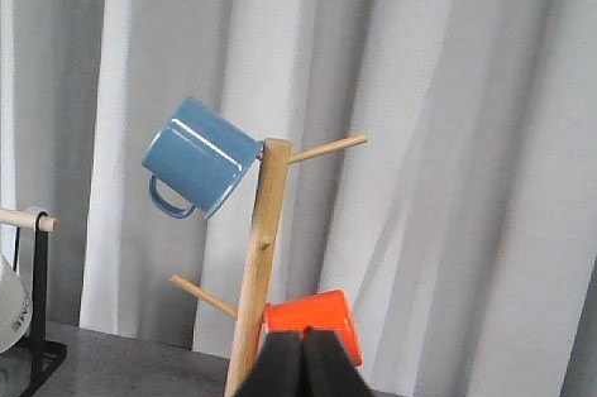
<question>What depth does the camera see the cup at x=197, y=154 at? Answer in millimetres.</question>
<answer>It's about 445 millimetres away.</answer>
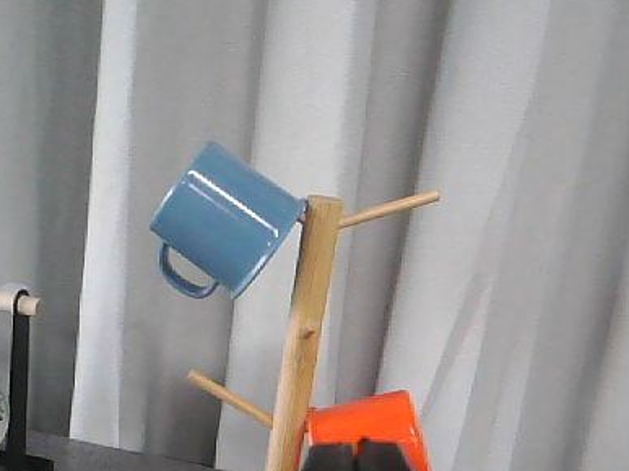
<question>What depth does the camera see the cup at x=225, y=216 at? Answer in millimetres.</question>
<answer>It's about 445 millimetres away.</answer>
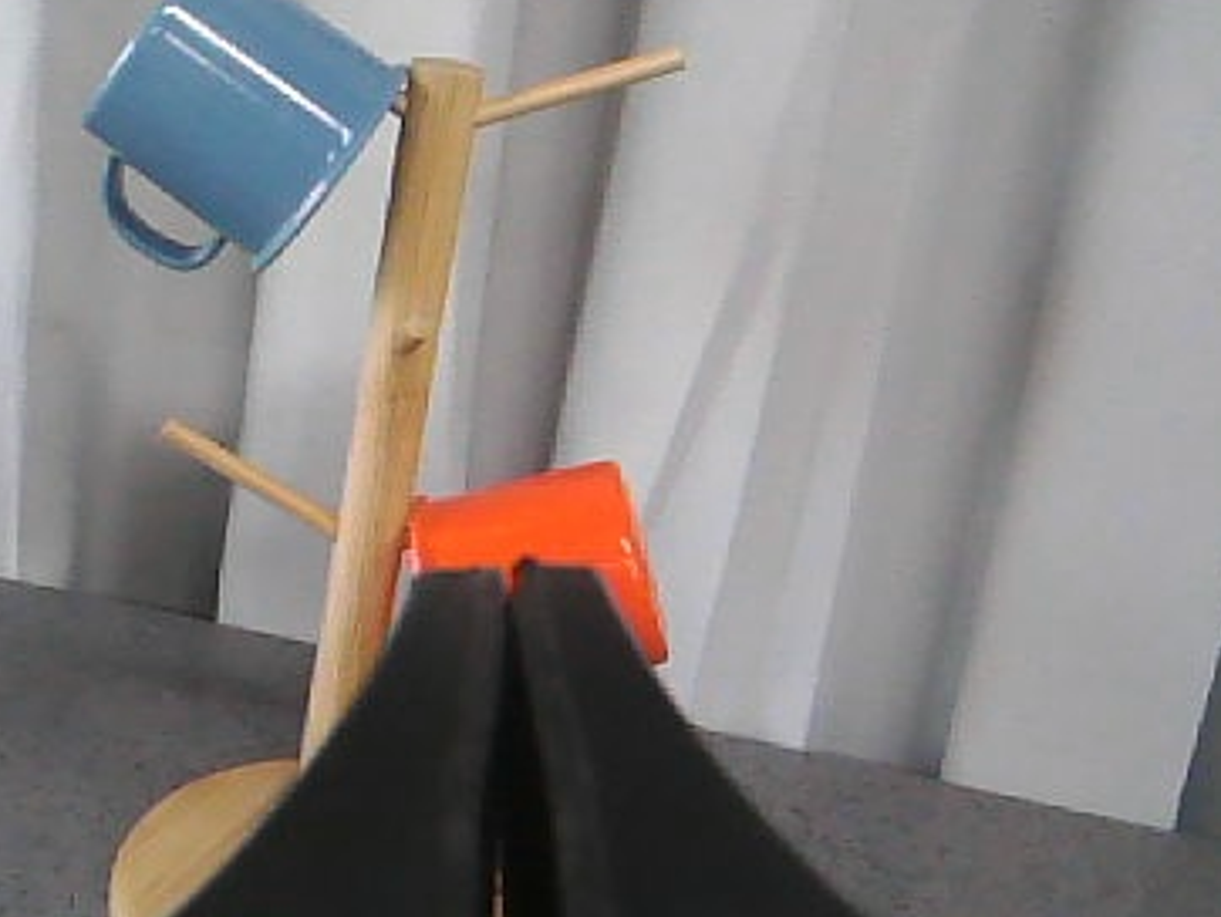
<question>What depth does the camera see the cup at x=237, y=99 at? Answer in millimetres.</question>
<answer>It's about 445 millimetres away.</answer>
